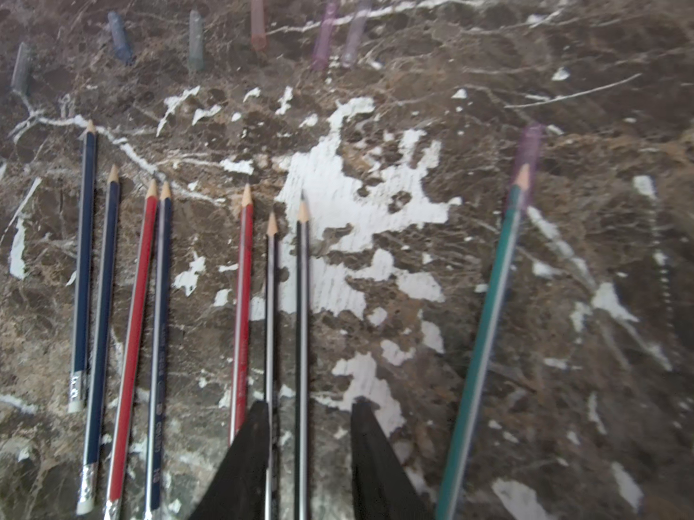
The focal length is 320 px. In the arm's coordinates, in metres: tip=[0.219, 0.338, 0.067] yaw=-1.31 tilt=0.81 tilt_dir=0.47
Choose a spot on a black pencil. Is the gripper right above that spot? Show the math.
Black pencil: at (87, 189)
Where the gripper would land: (335, 395)
Offset right in the image ≈ -0.162 m
Offset up in the image ≈ 0.111 m
Image right, in the arm's axes = (cos(yaw), sin(yaw)) = (cos(-1.31), sin(-1.31)) = (0.258, -0.966)
Image up, in the arm's axes = (-sin(yaw), cos(yaw)) = (0.966, 0.258)
Move = offset right · image right + offset up · image up = -0.162 · (0.258, -0.966) + 0.111 · (0.966, 0.258) = (0.065, 0.185) m
New position = tip + move = (0.219, 0.338) + (0.065, 0.185) = (0.284, 0.523) m
Length of the move = √(0.065² + 0.185²) = 0.196 m
Lined up (within 0.02 m)? 0.196 ≥ 0.02, so no
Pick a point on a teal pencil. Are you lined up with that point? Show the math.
Teal pencil: at (526, 160)
Where the gripper would land: (335, 395)
Offset right in the image ≈ 0.101 m
Offset up in the image ≈ 0.108 m
Image right, in the arm's axes = (cos(yaw), sin(yaw)) = (cos(-1.31), sin(-1.31)) = (0.258, -0.966)
Image up, in the arm's axes = (-sin(yaw), cos(yaw)) = (0.966, 0.258)
Move = offset right · image right + offset up · image up = 0.101 · (0.258, -0.966) + 0.108 · (0.966, 0.258) = (0.130, -0.070) m
New position = tip + move = (0.219, 0.338) + (0.130, -0.070) = (0.349, 0.268) m
Length of the move = √(0.130² + (-0.070)²) = 0.148 m
Lined up (within 0.02 m)? 0.148 ≥ 0.02, so no
